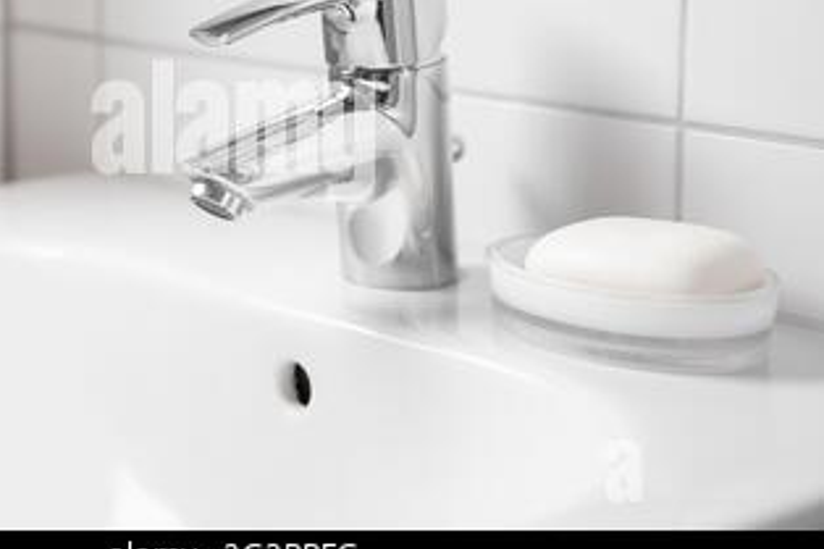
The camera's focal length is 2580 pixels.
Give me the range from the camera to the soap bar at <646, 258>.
Somewhere near 106.1 cm.
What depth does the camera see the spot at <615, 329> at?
That's 106.3 cm.
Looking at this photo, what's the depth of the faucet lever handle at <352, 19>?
It's about 114.4 cm away.
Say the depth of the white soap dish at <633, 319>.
The white soap dish at <633, 319> sits about 105.7 cm away.
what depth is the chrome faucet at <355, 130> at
About 115.7 cm from the camera.
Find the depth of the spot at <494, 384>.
I'd estimate 107.6 cm.
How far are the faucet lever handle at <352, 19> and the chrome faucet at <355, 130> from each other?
That's roughly 5.1 cm.
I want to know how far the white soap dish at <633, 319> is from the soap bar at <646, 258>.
That's roughly 2.6 cm.
